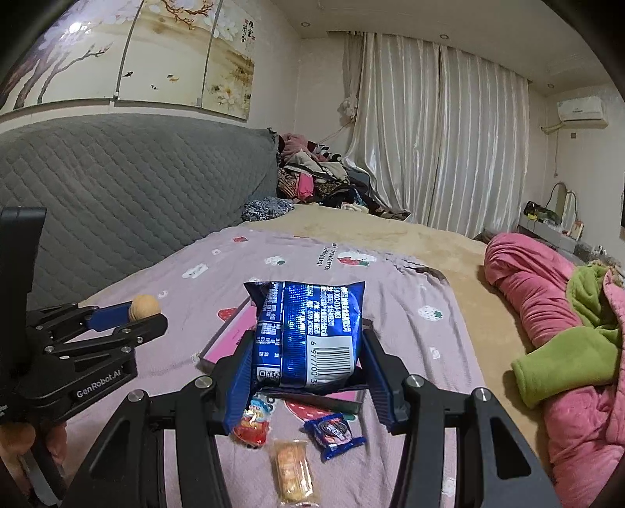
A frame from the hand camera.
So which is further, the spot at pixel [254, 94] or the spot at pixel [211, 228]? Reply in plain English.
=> Between the spot at pixel [254, 94] and the spot at pixel [211, 228], the greater distance from the camera belongs to the spot at pixel [254, 94].
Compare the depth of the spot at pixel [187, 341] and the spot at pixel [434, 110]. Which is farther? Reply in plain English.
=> In terms of distance to the camera, between the spot at pixel [187, 341] and the spot at pixel [434, 110] the larger belongs to the spot at pixel [434, 110].
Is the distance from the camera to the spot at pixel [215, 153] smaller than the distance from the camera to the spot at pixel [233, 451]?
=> Nope
